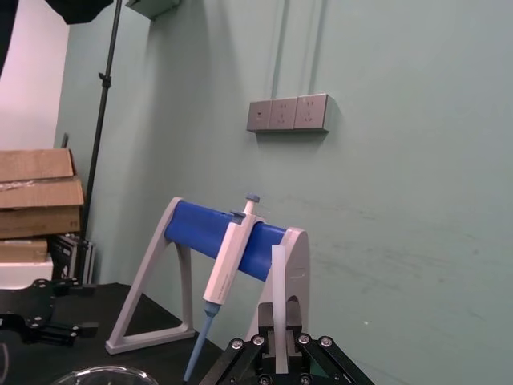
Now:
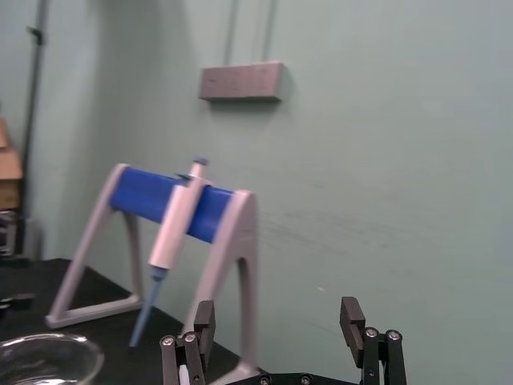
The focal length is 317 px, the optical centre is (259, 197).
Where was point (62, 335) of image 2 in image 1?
[126, 368]
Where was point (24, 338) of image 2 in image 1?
[91, 370]
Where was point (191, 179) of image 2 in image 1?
[244, 216]
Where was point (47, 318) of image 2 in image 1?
[107, 343]
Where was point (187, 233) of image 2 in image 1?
[239, 268]
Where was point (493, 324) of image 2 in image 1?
out of view
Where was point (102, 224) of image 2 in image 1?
[158, 255]
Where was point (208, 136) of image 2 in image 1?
[255, 166]
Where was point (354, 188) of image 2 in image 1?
[407, 220]
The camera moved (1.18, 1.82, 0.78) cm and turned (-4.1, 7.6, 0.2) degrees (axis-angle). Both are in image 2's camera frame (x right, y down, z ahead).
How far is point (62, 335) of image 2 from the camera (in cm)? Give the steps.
In image 1: (126, 368)
Lens distortion: small
With the camera's turn undone = (126, 368) rotated by (4.1, -7.6, -0.2) degrees = (80, 350)
Shift in x = 80 - 62 = 18 px
Pixels from centre = 80 - 259 = -179 px
Depth = (focal length * move right - pixels from centre * move ahead) / shift = (317 * 1.18 - (-179) * 0.78) / 18 = (374.06 - (-139.62)) / 18 = 513.68 / 18 = 28.5 cm
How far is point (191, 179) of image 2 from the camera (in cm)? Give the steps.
In image 1: (244, 216)
Lens distortion: small
With the camera's turn undone = (244, 216) rotated by (4.1, -7.6, -0.2) degrees = (201, 194)
Shift in y = 194 - 179 = 15 px
Pixels from centre = 194 - 197 = -3 px
Depth = (focal length * move down - pixels from centre * move ahead) / shift = (317 * 1.82 - (-3) * 0.78) / 15 = (576.94 - (-2.34)) / 15 = 579.28 / 15 = 38.6 cm
